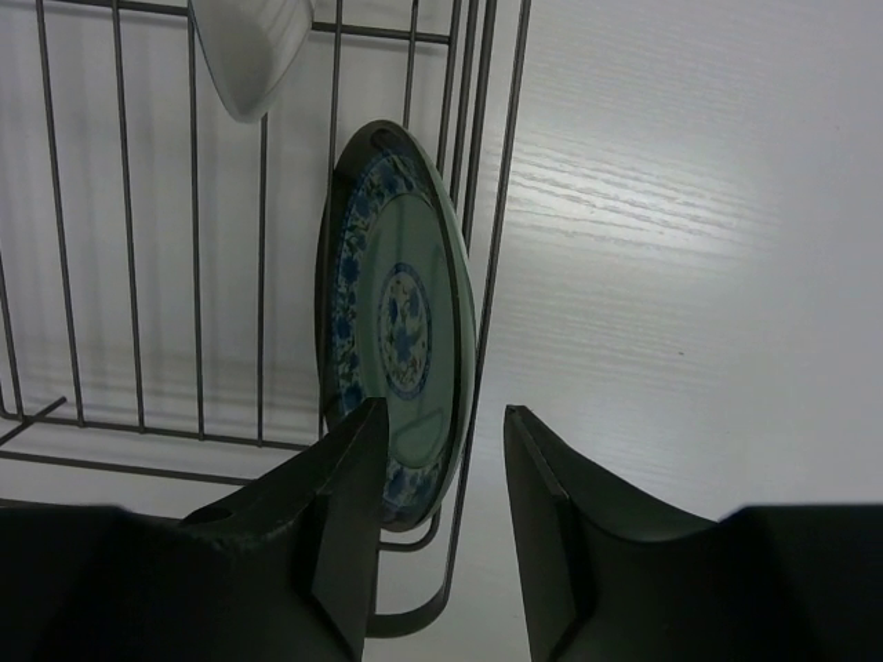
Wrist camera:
**Compare the dish rack at pixel (x=140, y=429) and the white plate at pixel (x=250, y=47): which one is farther from the gripper's fingertips?**
dish rack

**In this wrist-camera shot, is the small teal plate at pixel (x=402, y=317) to the right or the left of the white plate at pixel (x=250, y=47)?**
right

**fingertips past the small teal plate at pixel (x=402, y=317) after moving the gripper 0.12 m forward?**
Yes.

**To get the small teal plate at pixel (x=402, y=317) to the white plate at pixel (x=250, y=47), which way does it have to go in the frame: down or up?**
up

